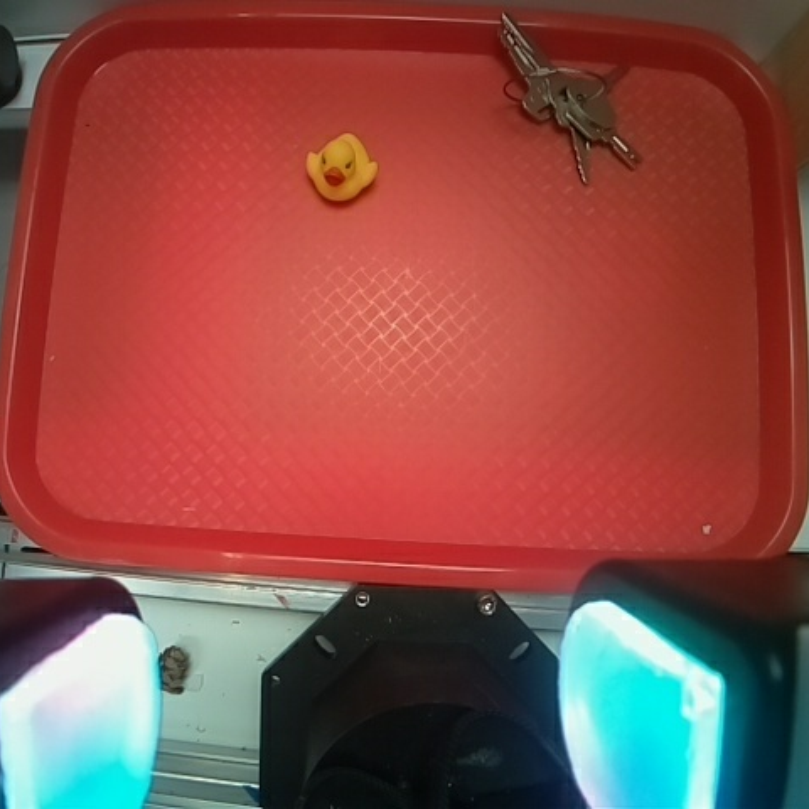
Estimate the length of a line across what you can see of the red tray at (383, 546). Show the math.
Physical size ~ 40.7 cm
Edge pixels: (11, 272), (804, 315)
Apparent size = sqrt((804 - 11)**2 + (315 - 272)**2) = 794 px
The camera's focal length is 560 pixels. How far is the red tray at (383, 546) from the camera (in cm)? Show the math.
Distance from the camera = focal length * physical size / apparent size = 560 * 40.7 / 794 = 28.7 cm
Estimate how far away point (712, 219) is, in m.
0.279
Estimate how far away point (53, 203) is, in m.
0.291
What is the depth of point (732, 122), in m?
0.283
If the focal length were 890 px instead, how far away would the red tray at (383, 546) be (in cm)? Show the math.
Distance from the camera = focal length * physical size / apparent size = 890 * 40.7 / 794 = 45.6 cm
